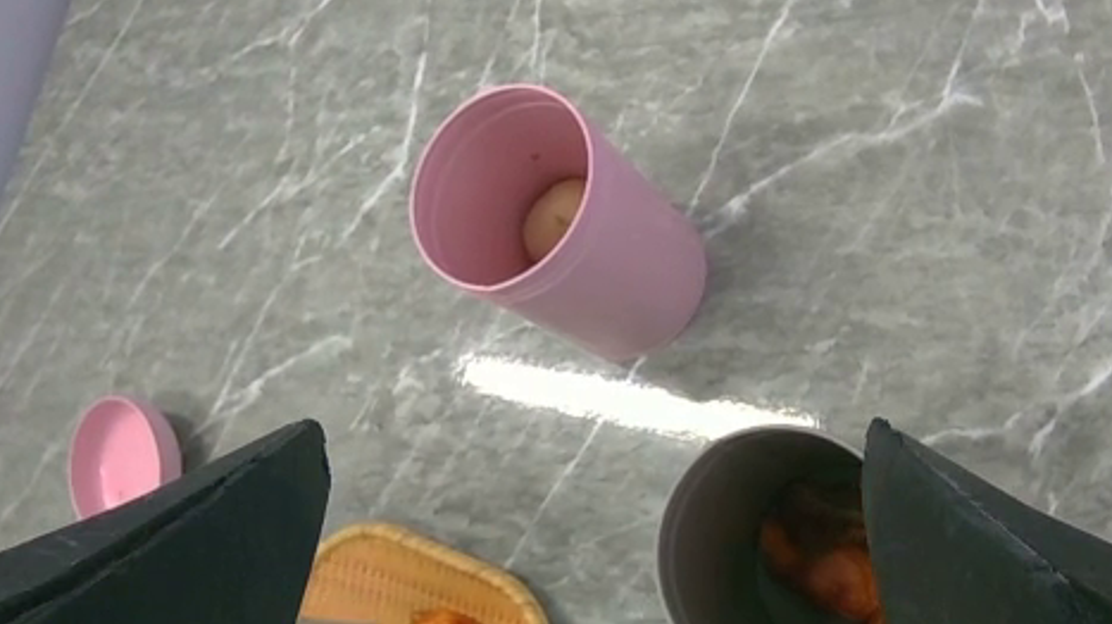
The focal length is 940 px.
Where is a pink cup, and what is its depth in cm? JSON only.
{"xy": [617, 286], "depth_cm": 48.6}
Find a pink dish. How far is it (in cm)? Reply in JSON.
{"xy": [125, 453], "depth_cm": 72.0}
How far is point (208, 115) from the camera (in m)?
0.79
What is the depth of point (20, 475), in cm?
78.0
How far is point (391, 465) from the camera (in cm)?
62.8
